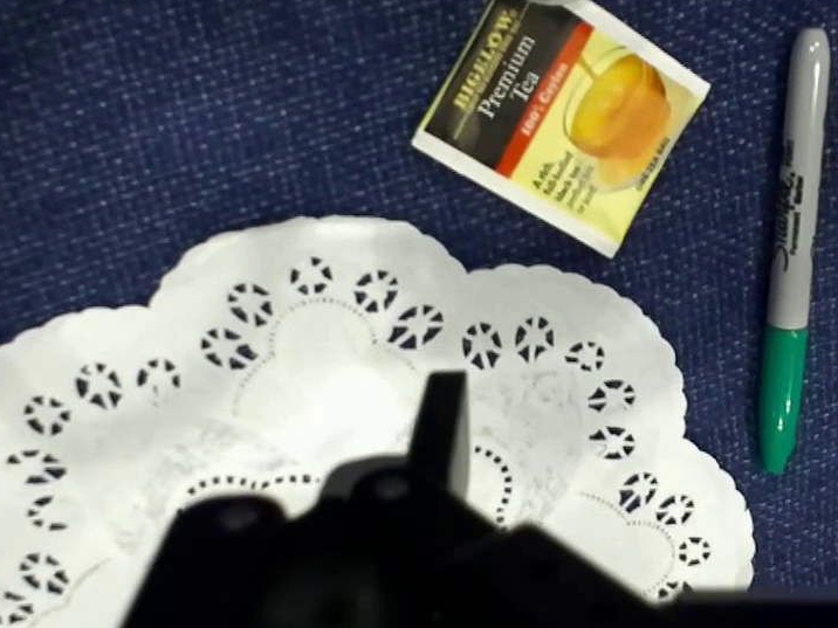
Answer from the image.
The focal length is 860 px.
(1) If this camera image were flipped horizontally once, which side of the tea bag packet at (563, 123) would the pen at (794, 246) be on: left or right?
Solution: left
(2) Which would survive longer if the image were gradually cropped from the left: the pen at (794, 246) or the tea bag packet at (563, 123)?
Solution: the pen
